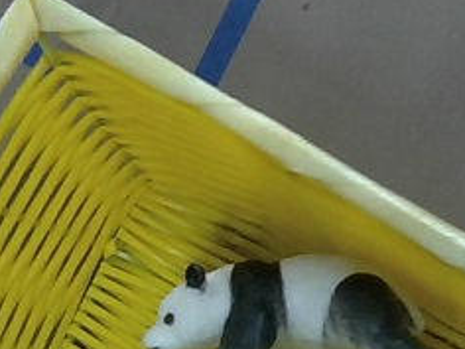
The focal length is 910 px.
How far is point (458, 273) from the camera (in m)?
0.240
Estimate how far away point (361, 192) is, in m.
0.241
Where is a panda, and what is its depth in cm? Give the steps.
Pixel: (310, 304)
Opposite edges: (152, 326), (420, 326)
Apparent size = 420 - 152 = 268 px
Actual size ~ 8.3 cm
Depth = focal length * actual size / apparent size = 910 * 8.3 / 268 = 28.2 cm
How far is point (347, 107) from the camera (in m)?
0.314
